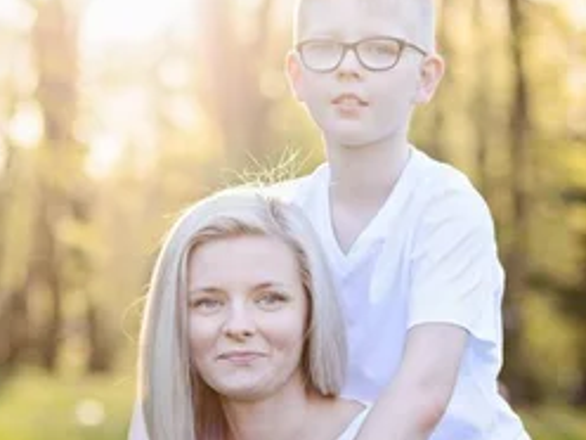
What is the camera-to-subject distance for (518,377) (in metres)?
26.4

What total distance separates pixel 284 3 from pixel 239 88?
375cm

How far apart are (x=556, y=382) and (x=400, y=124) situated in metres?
44.4

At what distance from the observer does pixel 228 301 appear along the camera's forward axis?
10.0 ft

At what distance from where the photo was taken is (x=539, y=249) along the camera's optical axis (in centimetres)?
3993

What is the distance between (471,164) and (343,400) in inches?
1364

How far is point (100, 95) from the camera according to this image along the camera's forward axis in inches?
870

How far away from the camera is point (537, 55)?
3450 cm

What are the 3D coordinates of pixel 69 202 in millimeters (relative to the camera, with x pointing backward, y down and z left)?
(-31687, -327, 4125)

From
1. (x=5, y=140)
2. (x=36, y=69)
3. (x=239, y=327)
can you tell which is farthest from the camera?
(x=36, y=69)

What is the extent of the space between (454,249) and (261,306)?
1.27 ft

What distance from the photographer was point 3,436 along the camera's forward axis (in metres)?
16.4

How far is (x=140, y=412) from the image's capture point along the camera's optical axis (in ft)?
10.7

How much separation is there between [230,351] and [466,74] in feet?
98.8

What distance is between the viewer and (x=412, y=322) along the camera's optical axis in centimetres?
312

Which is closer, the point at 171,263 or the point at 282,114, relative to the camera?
the point at 171,263

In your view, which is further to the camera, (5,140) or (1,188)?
(1,188)

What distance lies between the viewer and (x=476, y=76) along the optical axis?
105 ft

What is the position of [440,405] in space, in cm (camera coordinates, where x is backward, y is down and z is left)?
(-301, 33, -26)

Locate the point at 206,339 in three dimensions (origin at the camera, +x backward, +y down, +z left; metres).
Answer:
(-3.07, 0.21, 0.15)

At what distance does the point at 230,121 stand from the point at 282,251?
2167 cm

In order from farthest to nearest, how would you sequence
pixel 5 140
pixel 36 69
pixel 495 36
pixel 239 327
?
pixel 495 36 > pixel 36 69 > pixel 5 140 > pixel 239 327

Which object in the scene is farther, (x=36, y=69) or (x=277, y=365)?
(x=36, y=69)
